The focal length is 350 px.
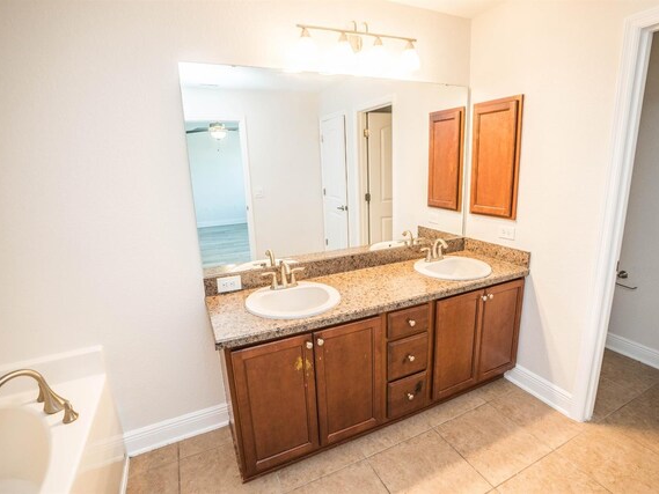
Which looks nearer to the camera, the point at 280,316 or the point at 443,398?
the point at 280,316

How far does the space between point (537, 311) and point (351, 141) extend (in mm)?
1561

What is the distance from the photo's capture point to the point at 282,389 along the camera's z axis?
1.57m

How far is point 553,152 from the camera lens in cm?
187

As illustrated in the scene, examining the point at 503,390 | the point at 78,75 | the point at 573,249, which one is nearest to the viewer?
the point at 78,75

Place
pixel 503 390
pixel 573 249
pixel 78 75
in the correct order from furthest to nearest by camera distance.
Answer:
1. pixel 503 390
2. pixel 573 249
3. pixel 78 75

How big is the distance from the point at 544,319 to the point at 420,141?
1.38 meters

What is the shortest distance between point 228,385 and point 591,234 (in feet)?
6.26

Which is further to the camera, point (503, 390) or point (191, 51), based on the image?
point (503, 390)

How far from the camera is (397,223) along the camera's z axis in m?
2.41

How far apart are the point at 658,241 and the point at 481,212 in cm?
120

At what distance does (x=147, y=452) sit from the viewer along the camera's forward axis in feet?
6.23

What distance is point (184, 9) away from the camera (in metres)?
1.59

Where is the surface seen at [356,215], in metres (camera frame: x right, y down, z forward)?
(0.18, -0.20, 2.28)

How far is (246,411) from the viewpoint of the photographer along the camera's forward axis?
152cm

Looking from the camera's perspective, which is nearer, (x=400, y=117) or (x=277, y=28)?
(x=277, y=28)

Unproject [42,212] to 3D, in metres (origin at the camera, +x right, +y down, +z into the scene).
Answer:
(-1.21, -0.15, 1.54)

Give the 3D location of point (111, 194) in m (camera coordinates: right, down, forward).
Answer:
(-0.97, -0.23, 1.62)

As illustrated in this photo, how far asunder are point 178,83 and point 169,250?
2.56 feet

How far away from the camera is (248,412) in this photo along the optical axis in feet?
5.01

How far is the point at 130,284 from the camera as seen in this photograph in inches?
67.7

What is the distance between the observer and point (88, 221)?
5.27 ft

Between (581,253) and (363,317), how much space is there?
1.23 m
